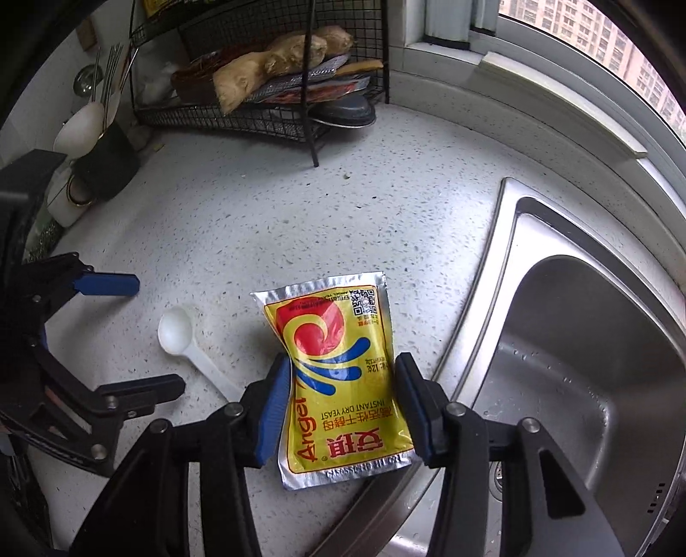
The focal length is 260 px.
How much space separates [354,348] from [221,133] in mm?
331

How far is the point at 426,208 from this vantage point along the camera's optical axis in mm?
202

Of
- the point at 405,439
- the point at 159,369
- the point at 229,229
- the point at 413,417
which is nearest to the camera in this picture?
the point at 413,417

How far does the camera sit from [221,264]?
0.189 meters

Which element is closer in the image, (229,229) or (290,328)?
(290,328)

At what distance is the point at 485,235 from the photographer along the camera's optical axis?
0.189 meters

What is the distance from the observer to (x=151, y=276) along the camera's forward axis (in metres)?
0.190

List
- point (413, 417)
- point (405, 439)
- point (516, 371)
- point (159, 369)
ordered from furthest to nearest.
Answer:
point (516, 371) → point (159, 369) → point (405, 439) → point (413, 417)

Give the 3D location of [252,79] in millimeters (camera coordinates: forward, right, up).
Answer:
(160, -80, 185)

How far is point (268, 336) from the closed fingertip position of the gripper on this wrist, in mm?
62

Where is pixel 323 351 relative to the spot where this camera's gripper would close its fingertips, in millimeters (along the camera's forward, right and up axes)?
(-13, -11, 10)

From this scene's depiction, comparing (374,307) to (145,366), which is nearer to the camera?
(374,307)

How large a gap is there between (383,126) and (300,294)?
0.239 meters

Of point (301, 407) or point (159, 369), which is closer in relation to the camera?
point (301, 407)

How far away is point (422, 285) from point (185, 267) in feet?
0.618

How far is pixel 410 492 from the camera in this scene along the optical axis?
0.115m

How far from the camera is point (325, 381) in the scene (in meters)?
0.113

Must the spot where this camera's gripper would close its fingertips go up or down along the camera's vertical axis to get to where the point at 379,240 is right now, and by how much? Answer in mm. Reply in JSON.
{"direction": "up", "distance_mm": 75}

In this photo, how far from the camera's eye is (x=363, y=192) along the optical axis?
21.1cm

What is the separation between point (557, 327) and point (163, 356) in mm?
417

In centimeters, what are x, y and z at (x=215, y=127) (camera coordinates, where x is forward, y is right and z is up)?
(25.4, -16.4, 20.8)

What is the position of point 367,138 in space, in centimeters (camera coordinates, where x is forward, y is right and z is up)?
(24.5, 2.4, 16.4)

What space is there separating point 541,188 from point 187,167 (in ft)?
1.362

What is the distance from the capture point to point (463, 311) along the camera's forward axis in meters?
0.165

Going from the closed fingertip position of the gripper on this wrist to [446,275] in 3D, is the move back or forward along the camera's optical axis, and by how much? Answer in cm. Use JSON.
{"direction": "forward", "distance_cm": 4.7}

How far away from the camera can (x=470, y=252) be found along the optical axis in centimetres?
18.4

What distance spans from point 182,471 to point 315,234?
0.571 ft
